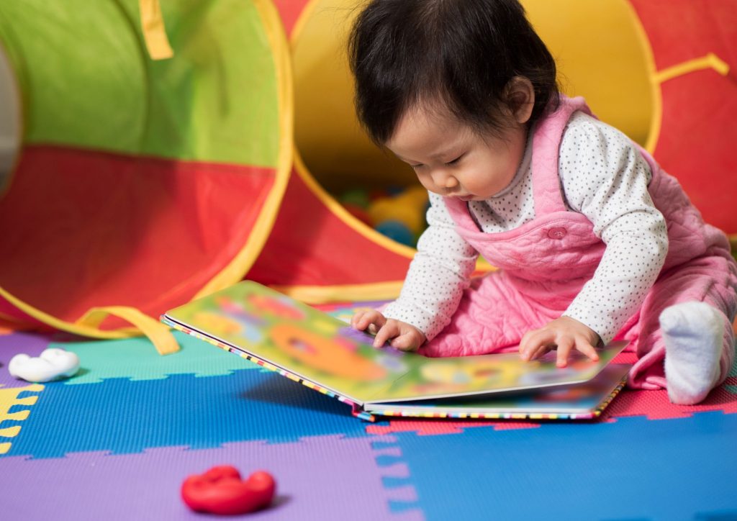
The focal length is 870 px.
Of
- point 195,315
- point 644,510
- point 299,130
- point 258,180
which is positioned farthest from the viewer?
point 299,130

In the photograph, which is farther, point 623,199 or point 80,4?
point 80,4

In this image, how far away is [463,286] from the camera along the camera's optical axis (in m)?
1.26

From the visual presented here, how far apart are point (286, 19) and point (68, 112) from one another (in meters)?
0.52

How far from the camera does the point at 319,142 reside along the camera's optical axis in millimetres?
2131

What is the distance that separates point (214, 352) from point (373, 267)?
48 cm

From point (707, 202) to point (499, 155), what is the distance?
904 mm

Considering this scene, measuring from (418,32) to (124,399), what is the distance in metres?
0.59

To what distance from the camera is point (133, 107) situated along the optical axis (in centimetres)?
188

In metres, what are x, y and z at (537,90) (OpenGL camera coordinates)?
(0.21, 0.21, -1.07)

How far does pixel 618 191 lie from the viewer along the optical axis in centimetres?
105

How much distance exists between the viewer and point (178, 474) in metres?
0.87

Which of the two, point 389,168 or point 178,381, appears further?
point 389,168

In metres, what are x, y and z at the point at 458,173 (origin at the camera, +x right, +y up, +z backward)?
(0.11, 0.11, -1.05)

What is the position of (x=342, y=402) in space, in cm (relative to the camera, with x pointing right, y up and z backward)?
(-3, -17, -105)

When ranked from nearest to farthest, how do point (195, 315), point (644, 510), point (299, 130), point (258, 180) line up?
point (644, 510) < point (195, 315) < point (258, 180) < point (299, 130)

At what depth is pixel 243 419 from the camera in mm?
1018

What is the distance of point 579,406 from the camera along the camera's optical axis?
36.8 inches

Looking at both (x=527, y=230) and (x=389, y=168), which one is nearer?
(x=527, y=230)

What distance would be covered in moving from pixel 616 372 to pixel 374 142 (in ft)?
1.34

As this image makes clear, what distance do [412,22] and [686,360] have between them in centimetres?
49

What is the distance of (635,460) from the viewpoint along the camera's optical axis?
2.79 feet

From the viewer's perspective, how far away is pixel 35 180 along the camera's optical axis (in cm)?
181
